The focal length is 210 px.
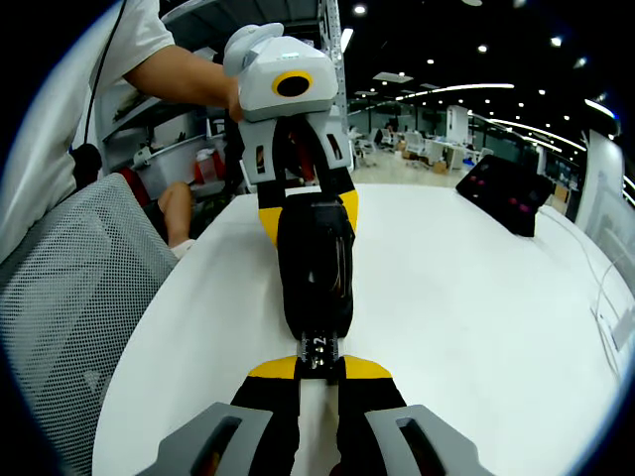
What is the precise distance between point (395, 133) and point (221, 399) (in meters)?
5.752

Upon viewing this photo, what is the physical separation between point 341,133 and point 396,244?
14.2 cm

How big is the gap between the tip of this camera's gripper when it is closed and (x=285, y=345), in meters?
0.032

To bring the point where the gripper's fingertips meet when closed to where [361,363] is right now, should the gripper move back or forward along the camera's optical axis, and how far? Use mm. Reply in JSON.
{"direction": "back", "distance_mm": 31}

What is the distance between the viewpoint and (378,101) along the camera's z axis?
4.420 m

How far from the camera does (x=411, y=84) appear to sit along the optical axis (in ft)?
12.517

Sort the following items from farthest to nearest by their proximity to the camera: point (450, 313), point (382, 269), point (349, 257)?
point (382, 269), point (450, 313), point (349, 257)

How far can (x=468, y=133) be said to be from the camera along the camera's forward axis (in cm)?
372.4

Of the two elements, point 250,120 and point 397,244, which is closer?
point 250,120

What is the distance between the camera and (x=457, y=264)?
0.200 meters

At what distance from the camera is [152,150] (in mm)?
728

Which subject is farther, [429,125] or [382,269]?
[429,125]

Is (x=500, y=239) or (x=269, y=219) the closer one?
(x=269, y=219)

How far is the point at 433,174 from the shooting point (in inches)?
127.84

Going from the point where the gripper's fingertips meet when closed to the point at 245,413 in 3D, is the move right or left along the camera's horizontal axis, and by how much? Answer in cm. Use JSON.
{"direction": "left", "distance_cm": 2.8}

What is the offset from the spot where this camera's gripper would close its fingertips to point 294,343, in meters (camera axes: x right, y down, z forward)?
(-0.022, 0.003, 0.015)

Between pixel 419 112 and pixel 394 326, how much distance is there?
20.369 feet

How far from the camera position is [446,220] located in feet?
0.950

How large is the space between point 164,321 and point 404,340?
21.0 centimetres

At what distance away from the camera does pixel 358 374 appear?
3.34 inches

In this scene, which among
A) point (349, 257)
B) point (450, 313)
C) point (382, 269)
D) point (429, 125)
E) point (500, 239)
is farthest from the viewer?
point (429, 125)

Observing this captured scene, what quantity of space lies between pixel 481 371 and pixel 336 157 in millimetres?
206

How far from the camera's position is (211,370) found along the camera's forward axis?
0.118 meters

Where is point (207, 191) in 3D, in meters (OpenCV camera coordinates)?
(-0.575, -0.314, 0.937)

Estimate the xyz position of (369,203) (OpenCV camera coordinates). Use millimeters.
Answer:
(85, -85, 348)

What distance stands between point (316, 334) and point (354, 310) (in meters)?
0.046

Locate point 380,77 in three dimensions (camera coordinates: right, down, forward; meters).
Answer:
(1.474, -4.273, 3.633)
